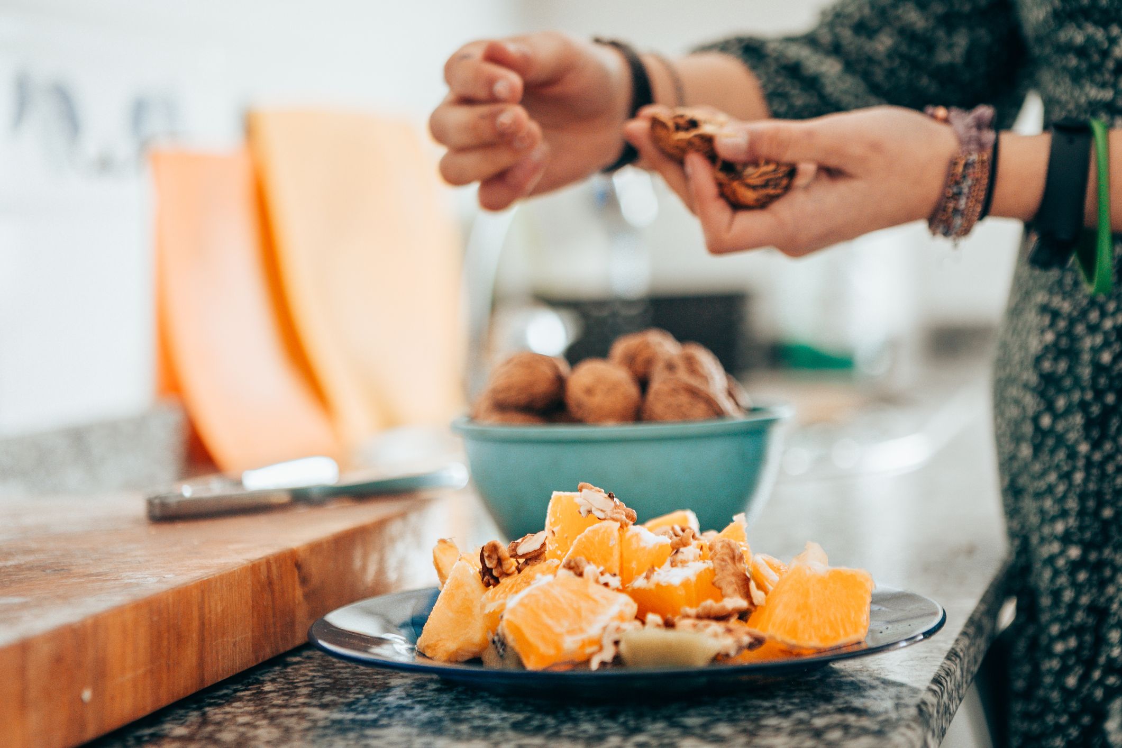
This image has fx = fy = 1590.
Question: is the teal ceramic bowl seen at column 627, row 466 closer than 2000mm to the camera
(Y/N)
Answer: Y

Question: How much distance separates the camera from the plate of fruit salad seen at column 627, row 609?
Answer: 597mm

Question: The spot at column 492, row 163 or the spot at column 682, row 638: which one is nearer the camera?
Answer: the spot at column 682, row 638

